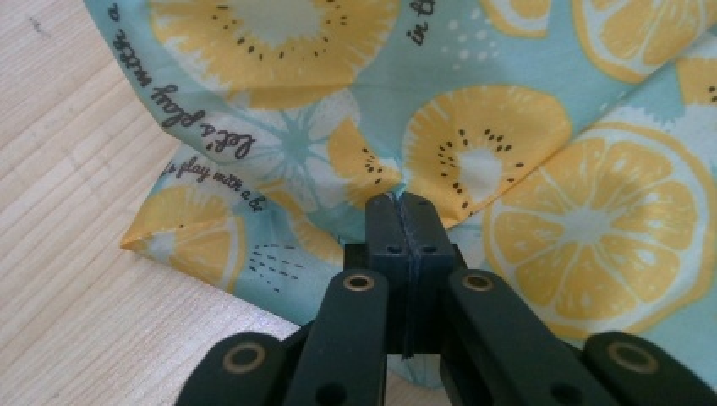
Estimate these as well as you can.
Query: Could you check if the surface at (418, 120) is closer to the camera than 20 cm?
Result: yes
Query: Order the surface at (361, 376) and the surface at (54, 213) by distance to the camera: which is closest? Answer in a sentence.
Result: The surface at (361, 376) is closer to the camera.
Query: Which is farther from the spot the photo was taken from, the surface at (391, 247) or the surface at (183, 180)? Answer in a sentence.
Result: The surface at (183, 180) is deeper.
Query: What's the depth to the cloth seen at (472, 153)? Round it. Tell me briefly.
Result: 12 cm, roughly.
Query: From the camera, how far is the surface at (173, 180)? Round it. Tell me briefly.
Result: Close to 12 cm.
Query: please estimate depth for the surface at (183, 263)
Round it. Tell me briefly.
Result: Estimated at 12 cm.
